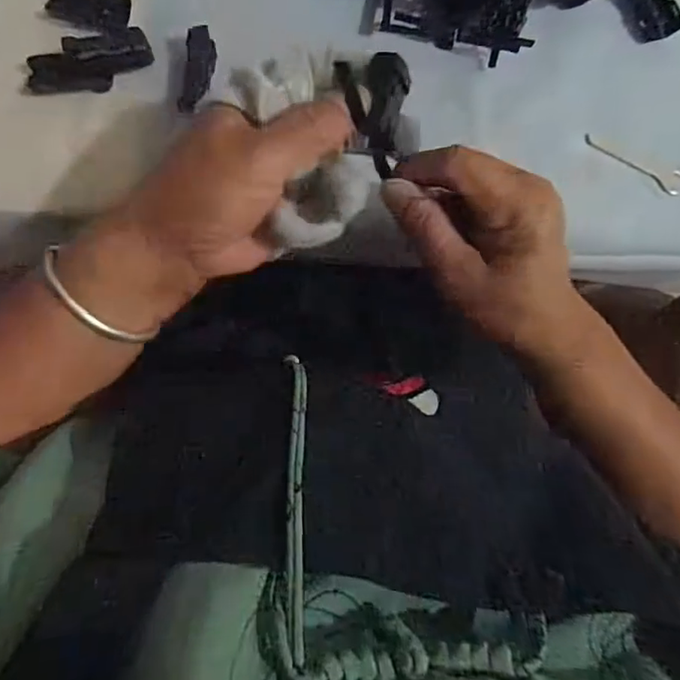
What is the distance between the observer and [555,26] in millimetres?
355

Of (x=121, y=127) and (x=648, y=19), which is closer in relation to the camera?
(x=121, y=127)

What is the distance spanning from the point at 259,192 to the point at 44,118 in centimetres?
16.0

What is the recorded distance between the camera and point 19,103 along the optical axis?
0.30m

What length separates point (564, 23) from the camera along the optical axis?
14.03 inches

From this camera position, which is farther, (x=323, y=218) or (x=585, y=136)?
(x=585, y=136)

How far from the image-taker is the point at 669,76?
14.48 inches

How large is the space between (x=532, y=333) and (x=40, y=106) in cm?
29.1

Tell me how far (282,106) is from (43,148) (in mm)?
160

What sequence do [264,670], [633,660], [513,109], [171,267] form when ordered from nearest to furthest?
[264,670]
[633,660]
[171,267]
[513,109]

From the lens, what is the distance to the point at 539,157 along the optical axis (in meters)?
0.35

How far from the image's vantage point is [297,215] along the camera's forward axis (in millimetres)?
248

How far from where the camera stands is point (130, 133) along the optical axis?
1.018ft

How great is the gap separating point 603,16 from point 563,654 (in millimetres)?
363

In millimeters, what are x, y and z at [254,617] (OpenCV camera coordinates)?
(-28, 85, 190)

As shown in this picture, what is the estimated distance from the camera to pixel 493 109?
352 millimetres

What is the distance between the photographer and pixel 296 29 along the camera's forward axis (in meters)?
0.33

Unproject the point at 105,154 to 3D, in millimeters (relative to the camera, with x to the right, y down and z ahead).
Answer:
(-136, -109, 309)

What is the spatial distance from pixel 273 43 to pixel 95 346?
21.0cm

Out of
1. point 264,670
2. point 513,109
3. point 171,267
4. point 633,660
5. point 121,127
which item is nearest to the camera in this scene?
point 264,670

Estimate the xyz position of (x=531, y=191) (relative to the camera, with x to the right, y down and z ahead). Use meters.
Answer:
(0.083, -0.067, 0.248)

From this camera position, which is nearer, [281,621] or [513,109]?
[281,621]

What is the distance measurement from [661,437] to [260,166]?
0.23 meters
